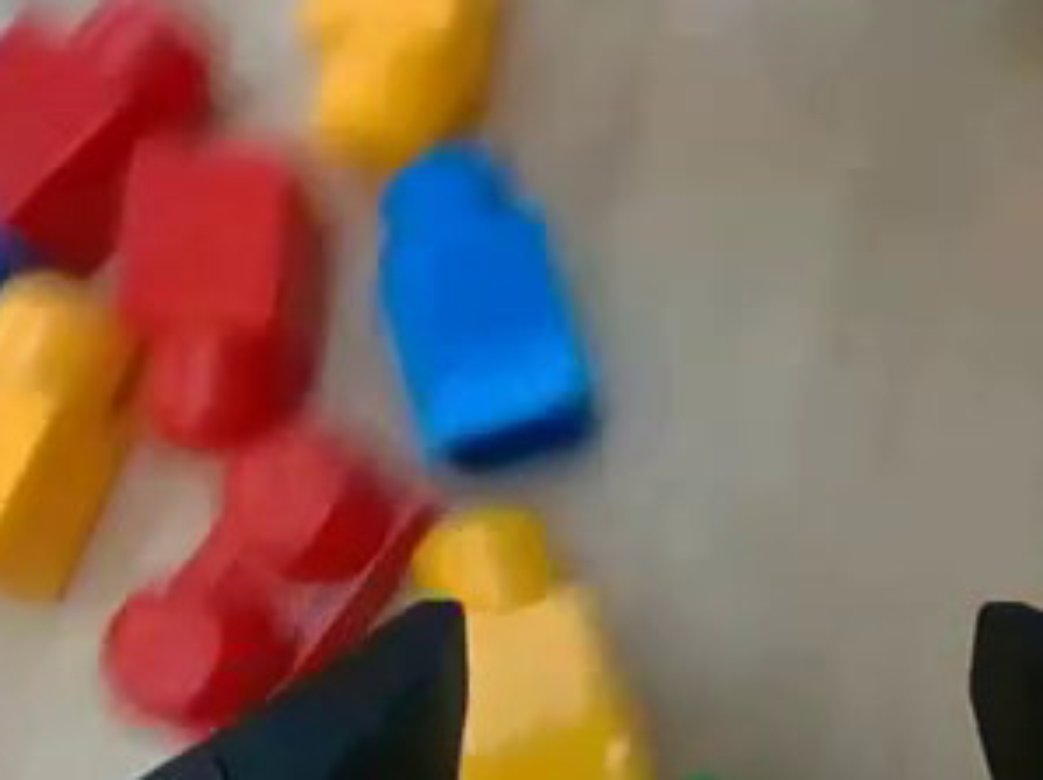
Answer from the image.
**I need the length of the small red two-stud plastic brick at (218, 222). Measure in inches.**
Roughly 2.2 in at its longest.

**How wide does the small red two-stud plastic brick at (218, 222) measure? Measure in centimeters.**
I'd say 3.8 cm.

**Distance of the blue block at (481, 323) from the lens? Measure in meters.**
Somewhere near 0.203 m.

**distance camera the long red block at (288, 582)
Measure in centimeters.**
It's 19.6 cm away.

